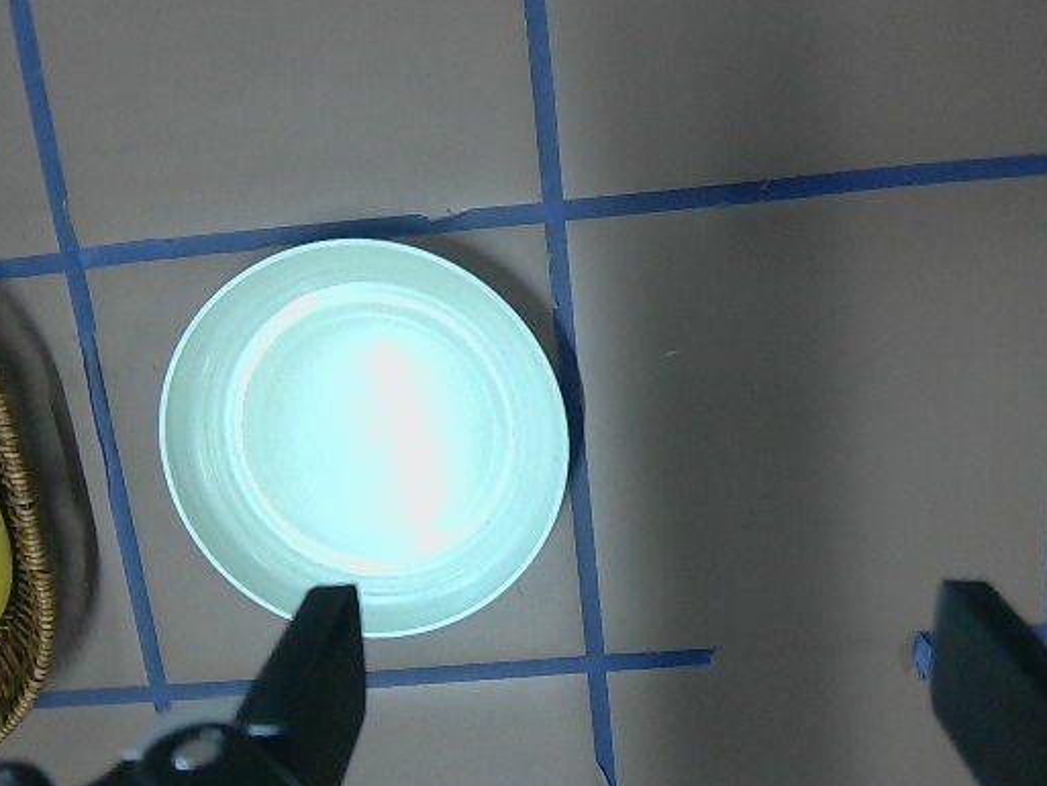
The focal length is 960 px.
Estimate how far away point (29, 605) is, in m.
0.476
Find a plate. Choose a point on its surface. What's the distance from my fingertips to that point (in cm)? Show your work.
Where the fingertips would meet: at (645, 612), depth ~ 15.9 cm
Plate: at (364, 415), depth ~ 46.9 cm
Forward = object depth - fingertip depth = 46.9 - 15.9 = 31.0 cm
Right of the fingertips ~ -11.6 cm
Down from the fingertips ~ -2.1 cm
Total distance = sqrt(forward**2 + right**2 + down**2) = sqrt(31.0**2 + (-11.6)**2 + (-2.1)**2) = 33.2 cm
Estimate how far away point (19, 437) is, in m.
0.483
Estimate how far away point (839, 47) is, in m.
0.429
